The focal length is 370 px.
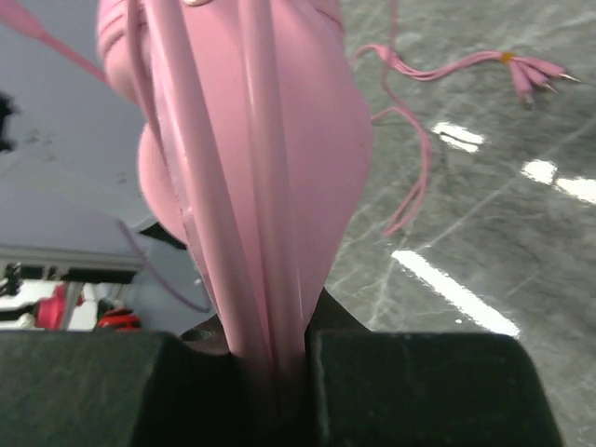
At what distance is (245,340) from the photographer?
2.71 inches

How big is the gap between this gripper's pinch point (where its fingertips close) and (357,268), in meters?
0.285

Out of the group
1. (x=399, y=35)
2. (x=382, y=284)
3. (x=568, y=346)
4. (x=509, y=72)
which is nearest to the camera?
(x=568, y=346)

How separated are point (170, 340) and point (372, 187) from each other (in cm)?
40.7

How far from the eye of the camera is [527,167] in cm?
31.0

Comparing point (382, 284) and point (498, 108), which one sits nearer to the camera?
point (498, 108)

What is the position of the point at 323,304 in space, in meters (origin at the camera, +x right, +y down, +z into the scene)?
(0.005, 0.021, 0.095)

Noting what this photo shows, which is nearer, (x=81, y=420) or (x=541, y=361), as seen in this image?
(x=81, y=420)

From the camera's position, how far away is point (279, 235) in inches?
2.98

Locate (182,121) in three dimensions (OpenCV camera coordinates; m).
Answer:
(-0.023, -0.019, 0.069)

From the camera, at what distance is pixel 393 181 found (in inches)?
16.00

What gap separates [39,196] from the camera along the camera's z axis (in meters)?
0.707

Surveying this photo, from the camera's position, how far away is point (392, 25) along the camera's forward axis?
43.9 centimetres

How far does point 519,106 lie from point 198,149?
0.341 meters

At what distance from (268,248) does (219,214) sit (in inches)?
0.51

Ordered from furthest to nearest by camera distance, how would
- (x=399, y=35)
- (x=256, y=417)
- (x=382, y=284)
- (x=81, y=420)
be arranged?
(x=399, y=35), (x=382, y=284), (x=256, y=417), (x=81, y=420)

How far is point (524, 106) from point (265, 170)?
32.8cm

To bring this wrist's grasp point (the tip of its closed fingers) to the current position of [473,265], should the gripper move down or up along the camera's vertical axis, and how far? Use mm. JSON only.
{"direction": "down", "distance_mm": 22}

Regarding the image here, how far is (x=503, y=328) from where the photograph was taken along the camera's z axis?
30.5 centimetres

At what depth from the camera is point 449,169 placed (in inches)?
14.21

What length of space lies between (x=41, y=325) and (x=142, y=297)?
0.741m

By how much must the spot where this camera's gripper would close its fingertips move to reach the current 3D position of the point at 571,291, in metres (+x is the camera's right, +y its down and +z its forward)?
(0.208, 0.034, 0.126)

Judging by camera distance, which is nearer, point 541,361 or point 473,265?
point 541,361

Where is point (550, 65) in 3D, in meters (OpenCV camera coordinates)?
(0.207, -0.131, 0.304)

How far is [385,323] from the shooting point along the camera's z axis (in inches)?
15.24

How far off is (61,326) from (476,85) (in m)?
1.500

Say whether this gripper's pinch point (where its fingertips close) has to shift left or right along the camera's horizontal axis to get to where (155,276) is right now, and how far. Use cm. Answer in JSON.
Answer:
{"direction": "left", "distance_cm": 33.1}
